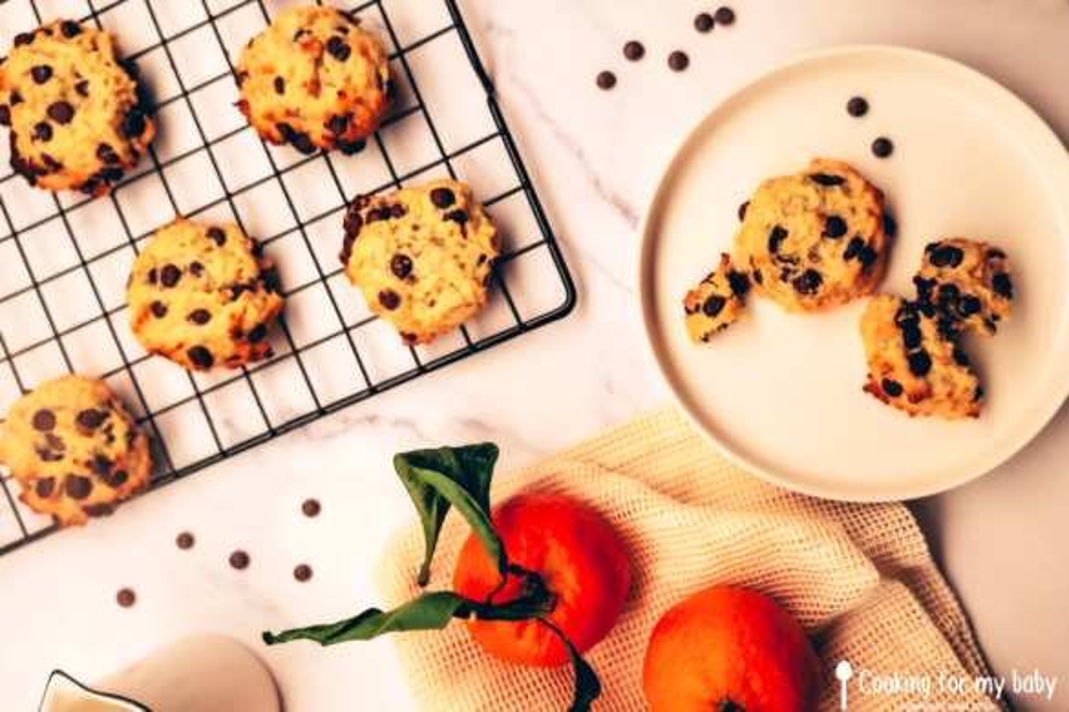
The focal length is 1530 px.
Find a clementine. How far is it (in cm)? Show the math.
Position in the image: (561, 570)
Edges: (496, 656), (592, 510)
Apparent span = √((592 - 496)² + (656 - 510)²) = 175 px
Real span ≈ 6.0 cm
Depth = focal length · real span / apparent span = 1530 · 6.0 / 175 = 52.5 cm
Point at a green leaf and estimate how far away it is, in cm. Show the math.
Position in the image: (417, 617)
Edges: (264, 639), (552, 599)
Apparent span = √((552 - 264)² + (639 - 599)²) = 291 px
Real span ≈ 9.2 cm
Depth = focal length · real span / apparent span = 1530 · 9.2 / 291 = 48.4 cm
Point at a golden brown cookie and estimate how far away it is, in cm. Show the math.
Position in the image: (421, 256)
Edges: (386, 196), (461, 324)
Apparent span = √((461 - 386)² + (324 - 196)²) = 148 px
Real span ≈ 5.4 cm
Depth = focal length · real span / apparent span = 1530 · 5.4 / 148 = 55.8 cm
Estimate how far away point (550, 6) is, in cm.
58.0
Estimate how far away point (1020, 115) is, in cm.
53.8
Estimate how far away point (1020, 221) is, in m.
0.54
